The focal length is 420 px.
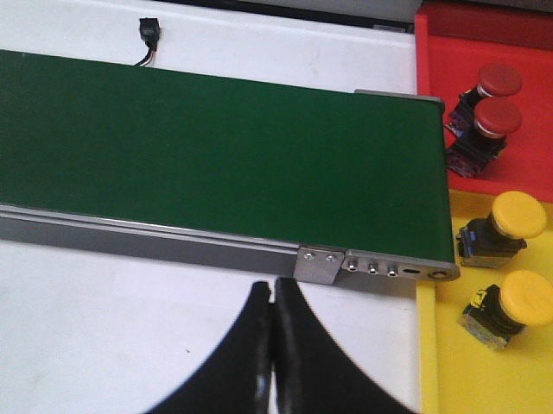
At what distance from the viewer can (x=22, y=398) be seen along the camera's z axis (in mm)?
311

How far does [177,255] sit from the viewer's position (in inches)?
13.87

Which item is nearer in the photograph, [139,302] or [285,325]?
[285,325]

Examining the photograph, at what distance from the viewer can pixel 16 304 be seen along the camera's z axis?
0.345 meters

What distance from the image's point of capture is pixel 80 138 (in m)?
0.341

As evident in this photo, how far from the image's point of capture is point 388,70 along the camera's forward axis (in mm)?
488

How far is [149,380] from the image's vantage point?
32.0 centimetres

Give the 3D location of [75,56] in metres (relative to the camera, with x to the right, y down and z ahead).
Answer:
(-0.225, -0.160, 0.487)

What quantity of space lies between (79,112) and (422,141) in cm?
28.4

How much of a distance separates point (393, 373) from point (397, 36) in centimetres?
38.3

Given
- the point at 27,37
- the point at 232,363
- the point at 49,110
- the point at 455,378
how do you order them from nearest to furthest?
the point at 232,363
the point at 455,378
the point at 49,110
the point at 27,37

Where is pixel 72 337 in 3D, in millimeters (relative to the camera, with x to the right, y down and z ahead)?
(-157, 110, 334)

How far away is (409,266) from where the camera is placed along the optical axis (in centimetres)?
30.0

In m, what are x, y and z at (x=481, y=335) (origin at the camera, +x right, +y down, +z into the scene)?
(0.159, 0.106, 0.329)

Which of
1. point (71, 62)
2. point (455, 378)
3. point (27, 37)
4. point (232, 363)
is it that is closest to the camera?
point (232, 363)

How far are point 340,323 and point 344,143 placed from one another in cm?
14.6

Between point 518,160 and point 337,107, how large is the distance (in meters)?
0.202

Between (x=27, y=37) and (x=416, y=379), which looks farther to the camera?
(x=27, y=37)

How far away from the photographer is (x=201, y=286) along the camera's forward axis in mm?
358

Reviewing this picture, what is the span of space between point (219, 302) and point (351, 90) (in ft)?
0.887

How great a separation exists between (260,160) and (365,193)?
0.280 feet

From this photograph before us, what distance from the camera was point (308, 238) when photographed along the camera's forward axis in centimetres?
30.5

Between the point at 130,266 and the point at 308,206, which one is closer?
the point at 308,206
